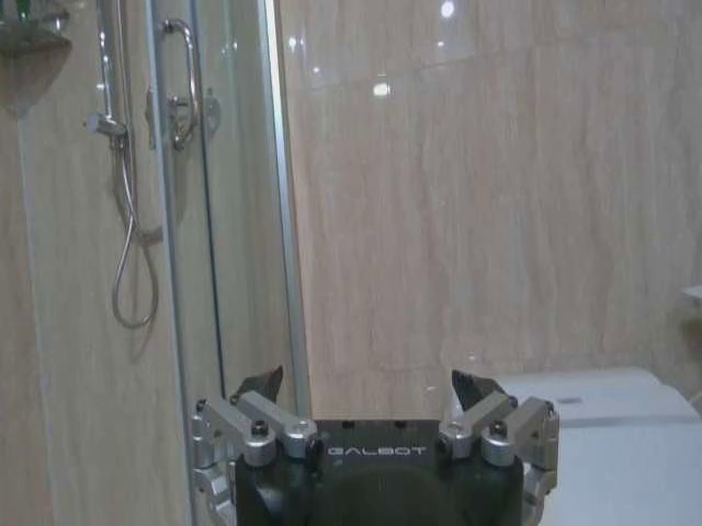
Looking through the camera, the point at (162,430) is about 105 cm away.
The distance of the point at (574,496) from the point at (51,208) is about 144 cm.
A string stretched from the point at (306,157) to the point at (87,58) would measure 71 cm.
